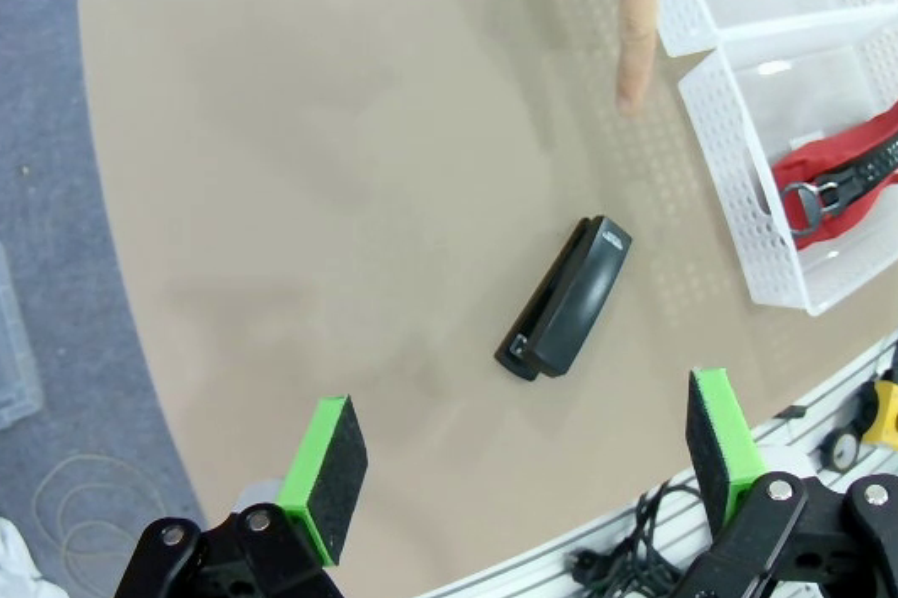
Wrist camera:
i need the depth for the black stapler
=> about 36.4 centimetres
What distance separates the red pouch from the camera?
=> about 42.5 centimetres
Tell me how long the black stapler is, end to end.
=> about 11.9 centimetres
